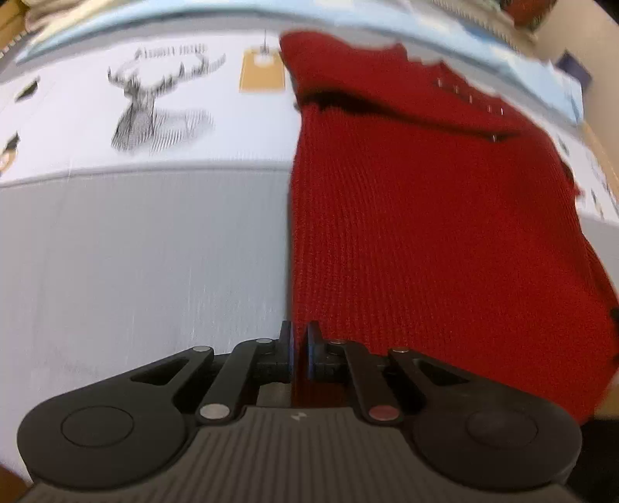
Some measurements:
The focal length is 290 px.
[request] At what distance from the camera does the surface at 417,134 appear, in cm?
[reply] approximately 29.3 centimetres
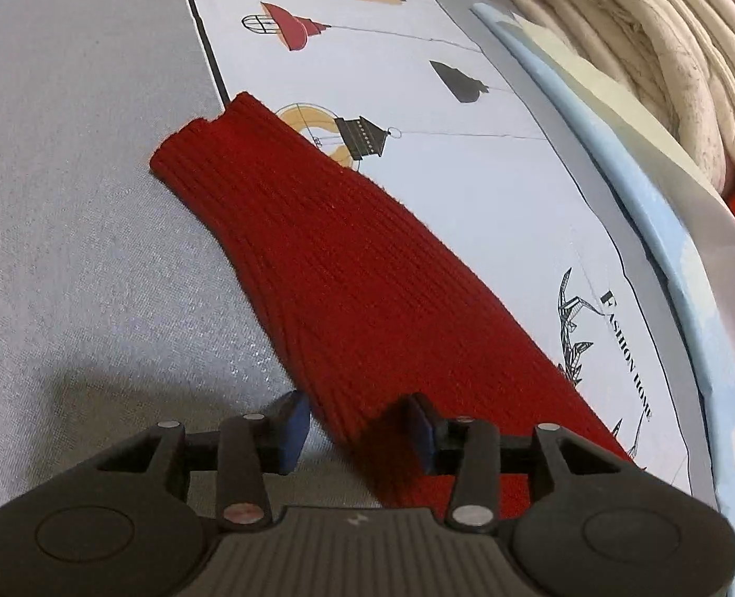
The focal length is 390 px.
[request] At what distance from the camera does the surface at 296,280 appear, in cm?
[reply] approximately 18.0 centimetres
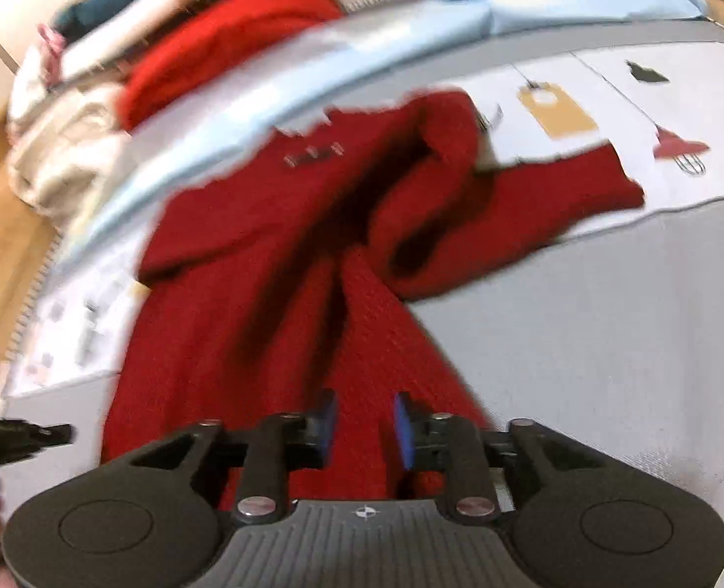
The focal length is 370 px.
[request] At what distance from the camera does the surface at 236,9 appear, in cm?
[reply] approximately 59.0 centimetres
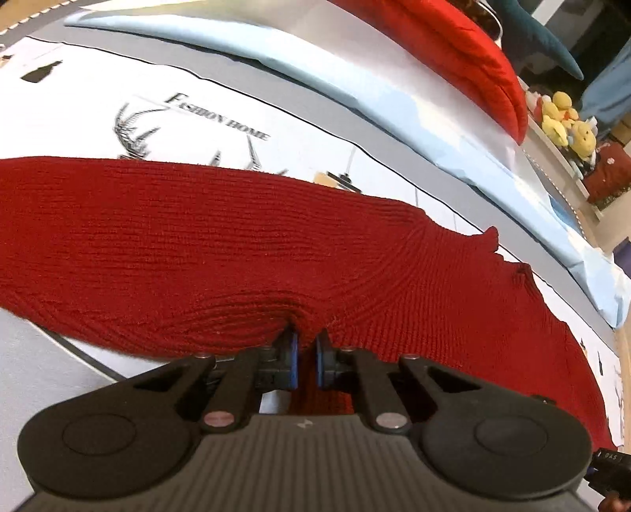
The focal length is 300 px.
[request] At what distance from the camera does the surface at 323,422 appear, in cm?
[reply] approximately 6.1 centimetres
